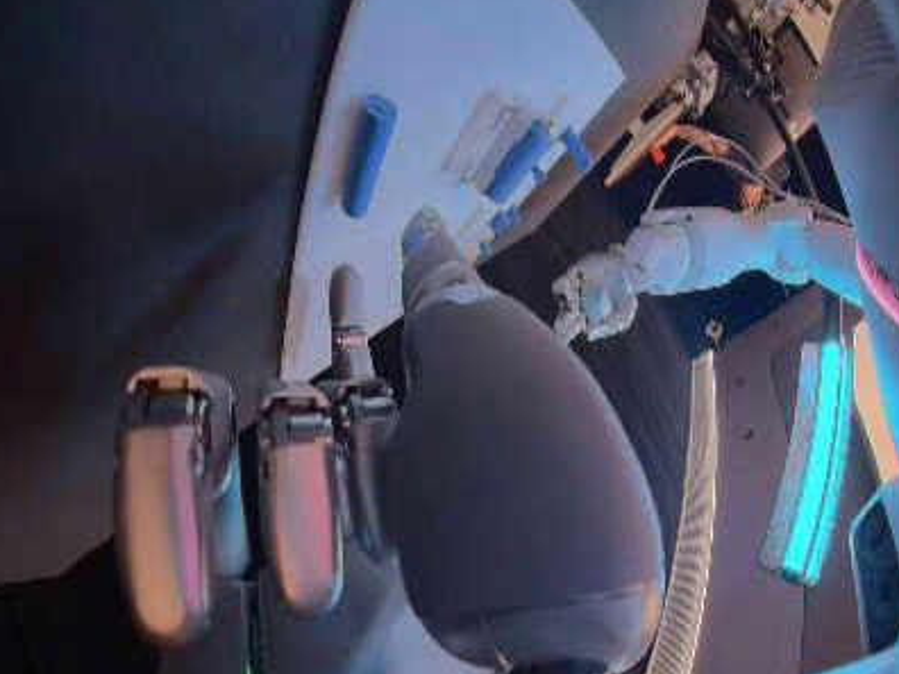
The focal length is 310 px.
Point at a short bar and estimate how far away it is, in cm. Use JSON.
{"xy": [366, 153], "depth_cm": 11.7}
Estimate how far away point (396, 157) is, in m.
0.157
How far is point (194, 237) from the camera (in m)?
0.103
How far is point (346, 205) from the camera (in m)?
0.140
